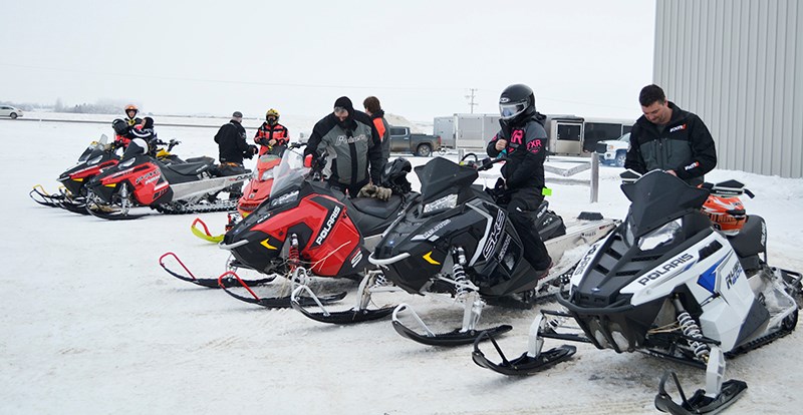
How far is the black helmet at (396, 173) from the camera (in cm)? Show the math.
Endpoints: (399, 157), (399, 194)
Actual size ≈ 31.6 cm
Size in pixels = 194 - 157 = 37 px
Focal length ≈ 730 px
Distance from the camera = focal length * actual size / size in pixels = 730 * 31.6 / 37 = 623.5 cm
